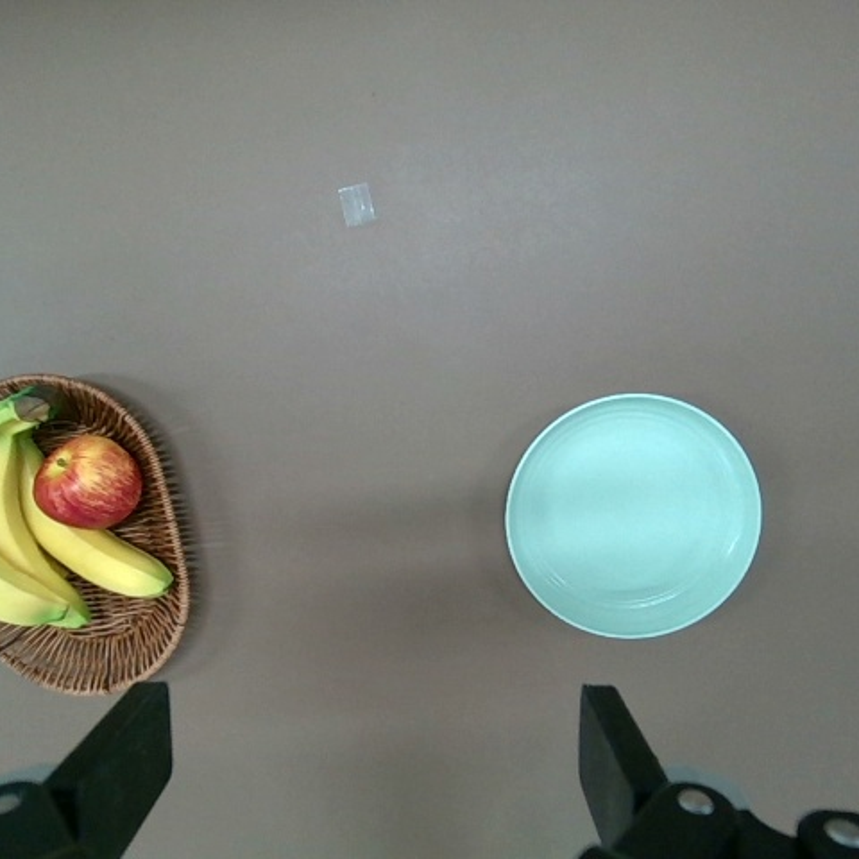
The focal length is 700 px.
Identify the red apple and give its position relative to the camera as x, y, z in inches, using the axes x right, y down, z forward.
-10.0, 1.4, 20.6
